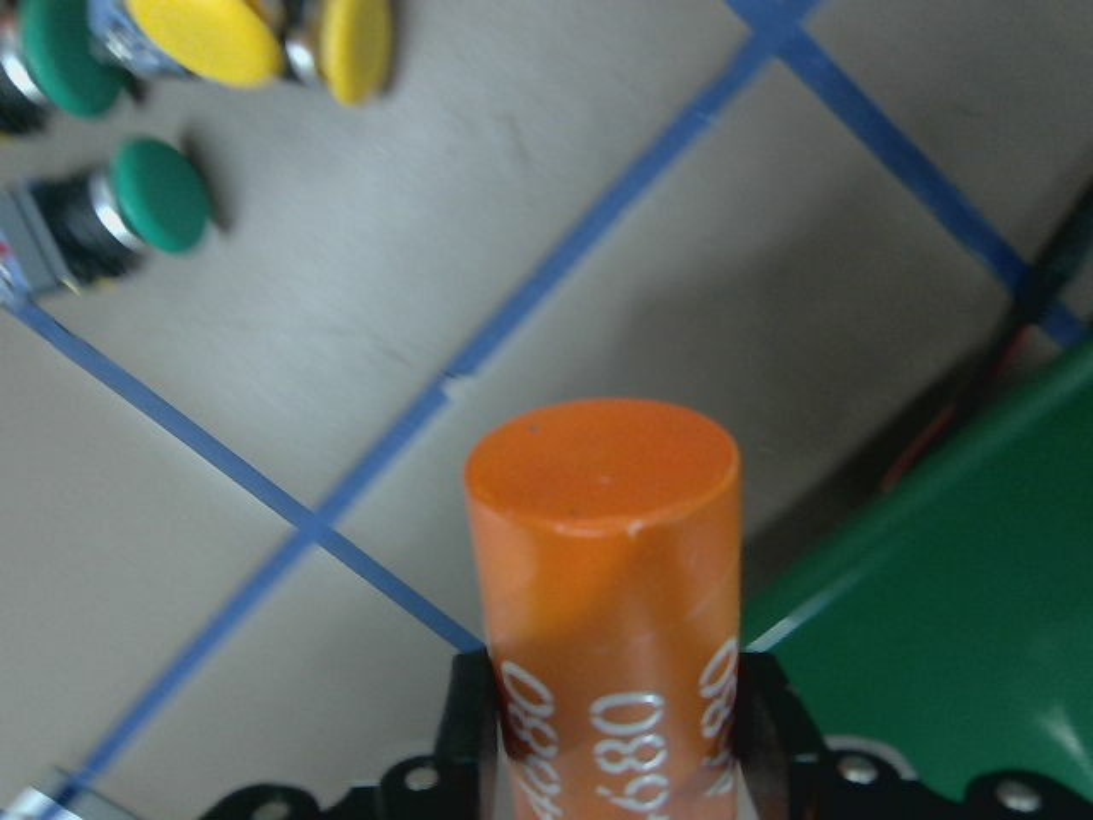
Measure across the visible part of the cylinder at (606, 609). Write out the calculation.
Actual size ≈ 4.1 cm
Opposite edges: (484, 609), (738, 609)
Size in pixels = 738 - 484 = 254 px
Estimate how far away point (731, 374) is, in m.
0.279
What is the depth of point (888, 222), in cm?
25.7
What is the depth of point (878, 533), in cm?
22.3
